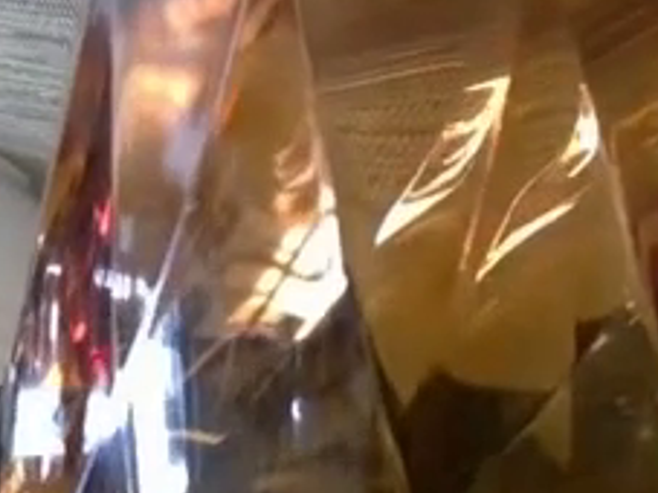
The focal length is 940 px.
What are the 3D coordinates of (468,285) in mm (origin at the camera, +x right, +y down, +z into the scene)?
(11, 3, 77)

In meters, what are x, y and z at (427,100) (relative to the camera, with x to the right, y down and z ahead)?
(0.008, -0.012, 0.080)

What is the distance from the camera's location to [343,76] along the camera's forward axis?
0.266 feet

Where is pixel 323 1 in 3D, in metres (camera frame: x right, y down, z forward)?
(-0.001, -0.021, 0.081)

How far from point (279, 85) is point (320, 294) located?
1.9 centimetres

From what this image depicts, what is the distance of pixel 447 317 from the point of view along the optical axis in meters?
0.08

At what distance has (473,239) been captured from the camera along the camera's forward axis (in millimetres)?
78

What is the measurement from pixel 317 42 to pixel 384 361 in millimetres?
28

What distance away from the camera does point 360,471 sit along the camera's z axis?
2.93 inches

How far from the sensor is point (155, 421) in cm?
7.8

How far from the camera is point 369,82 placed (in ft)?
0.27

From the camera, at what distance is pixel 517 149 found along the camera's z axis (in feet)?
0.26

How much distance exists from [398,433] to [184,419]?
0.02 metres

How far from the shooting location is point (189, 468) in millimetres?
77

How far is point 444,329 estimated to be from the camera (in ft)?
0.25

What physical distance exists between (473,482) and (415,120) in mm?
30
